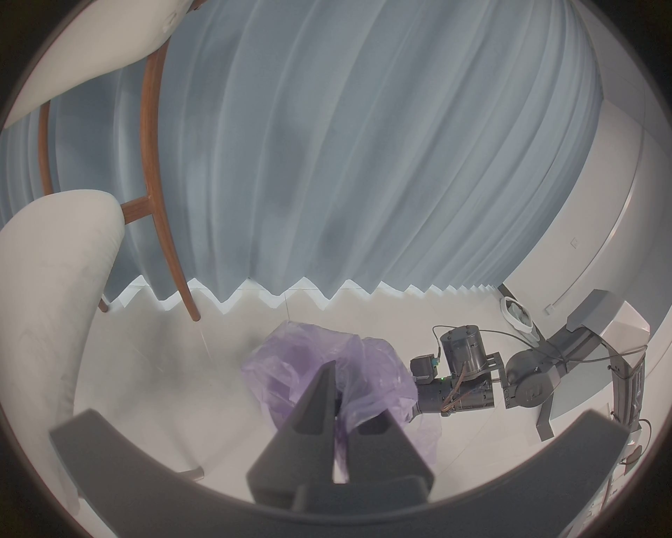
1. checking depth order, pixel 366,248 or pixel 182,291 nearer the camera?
Pixel 182,291
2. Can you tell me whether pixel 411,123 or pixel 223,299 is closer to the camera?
Pixel 411,123
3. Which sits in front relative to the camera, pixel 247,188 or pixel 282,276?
Pixel 247,188
